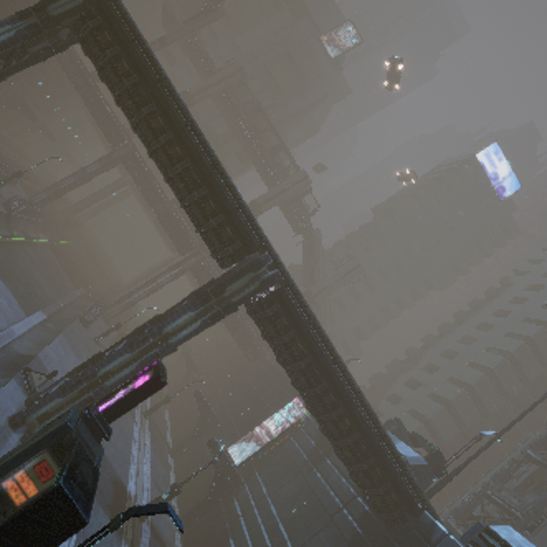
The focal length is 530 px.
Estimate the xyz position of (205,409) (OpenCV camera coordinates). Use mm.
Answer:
(-5855, 11494, 47615)

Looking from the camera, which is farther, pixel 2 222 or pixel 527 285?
pixel 527 285

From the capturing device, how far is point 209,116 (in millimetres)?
77018

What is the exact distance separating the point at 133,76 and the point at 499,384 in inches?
2101

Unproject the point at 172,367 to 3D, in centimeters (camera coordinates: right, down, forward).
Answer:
(-1418, 1285, 7679)

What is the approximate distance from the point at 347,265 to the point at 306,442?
38.1 metres

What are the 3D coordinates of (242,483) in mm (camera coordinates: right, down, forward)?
(-2015, 13447, 36175)

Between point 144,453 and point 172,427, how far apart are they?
1675 centimetres

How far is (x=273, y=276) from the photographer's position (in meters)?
23.2

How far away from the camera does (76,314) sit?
153 feet

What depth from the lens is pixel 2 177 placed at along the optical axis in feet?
155

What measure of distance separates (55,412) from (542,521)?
32302mm

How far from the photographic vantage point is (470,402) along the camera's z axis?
191ft

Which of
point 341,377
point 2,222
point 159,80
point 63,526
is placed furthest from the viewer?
point 2,222

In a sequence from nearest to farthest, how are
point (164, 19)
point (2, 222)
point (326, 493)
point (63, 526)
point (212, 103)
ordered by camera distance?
point (63, 526), point (326, 493), point (2, 222), point (164, 19), point (212, 103)

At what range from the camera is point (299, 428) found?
127ft

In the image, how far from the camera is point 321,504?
29.7 m

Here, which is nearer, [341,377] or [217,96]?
[341,377]

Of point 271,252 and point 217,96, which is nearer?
point 271,252

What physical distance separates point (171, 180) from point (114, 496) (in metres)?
16.4

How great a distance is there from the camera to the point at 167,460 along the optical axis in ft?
148

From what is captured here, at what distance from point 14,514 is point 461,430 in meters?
55.7

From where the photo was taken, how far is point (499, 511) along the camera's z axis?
129 feet
